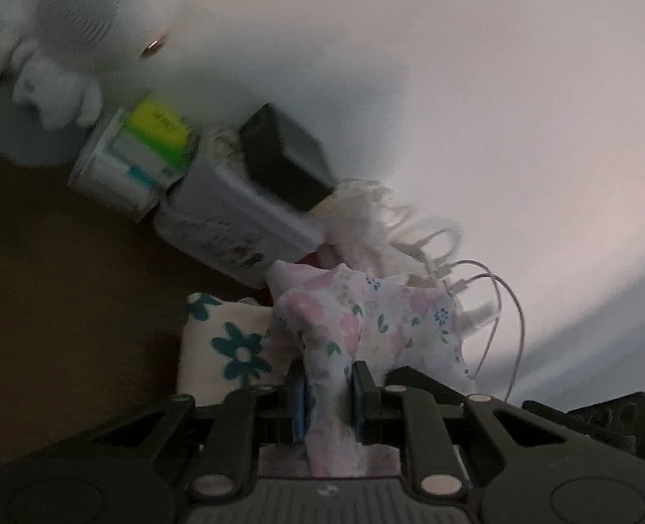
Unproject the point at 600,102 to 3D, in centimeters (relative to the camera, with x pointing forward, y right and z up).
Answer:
(27.7, 26.1, 15.5)

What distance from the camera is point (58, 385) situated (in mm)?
147

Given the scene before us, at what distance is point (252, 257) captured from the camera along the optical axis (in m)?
0.264

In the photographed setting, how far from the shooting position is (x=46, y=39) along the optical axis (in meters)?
0.143

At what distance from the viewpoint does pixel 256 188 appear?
240 mm

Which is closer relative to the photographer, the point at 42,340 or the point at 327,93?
the point at 42,340

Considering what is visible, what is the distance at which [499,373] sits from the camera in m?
0.684

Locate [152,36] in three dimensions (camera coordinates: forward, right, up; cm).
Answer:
(20.2, -10.9, 14.5)

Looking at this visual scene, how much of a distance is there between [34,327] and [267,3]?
0.231 m

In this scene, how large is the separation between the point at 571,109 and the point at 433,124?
0.460ft

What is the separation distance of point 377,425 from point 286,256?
186 mm

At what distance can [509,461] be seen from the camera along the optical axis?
61mm

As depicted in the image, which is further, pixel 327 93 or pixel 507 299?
pixel 507 299

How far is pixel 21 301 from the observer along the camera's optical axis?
152 millimetres

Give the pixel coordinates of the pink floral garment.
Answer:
(359, 314)

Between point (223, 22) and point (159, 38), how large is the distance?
43 mm

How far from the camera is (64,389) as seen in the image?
0.488 feet

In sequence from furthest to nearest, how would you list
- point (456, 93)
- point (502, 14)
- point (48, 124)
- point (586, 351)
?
point (586, 351)
point (456, 93)
point (502, 14)
point (48, 124)
